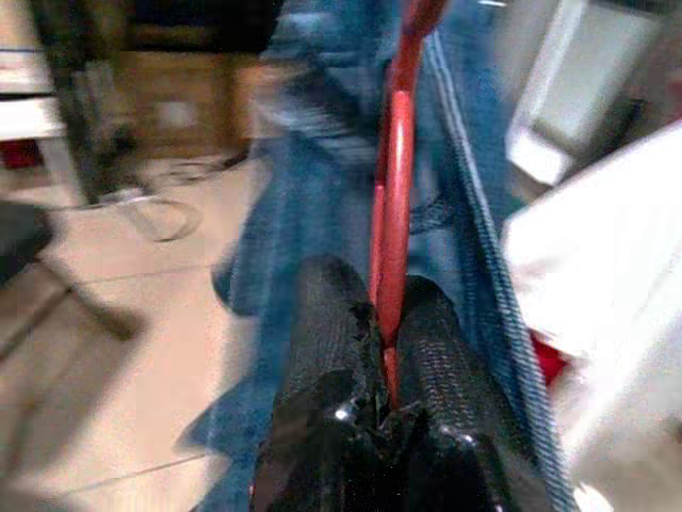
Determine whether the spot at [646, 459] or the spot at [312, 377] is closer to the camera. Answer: The spot at [312, 377]
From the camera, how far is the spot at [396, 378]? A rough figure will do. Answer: 7 cm
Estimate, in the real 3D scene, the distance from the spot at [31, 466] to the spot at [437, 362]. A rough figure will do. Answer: 100 cm
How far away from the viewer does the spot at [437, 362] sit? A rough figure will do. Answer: 6 cm
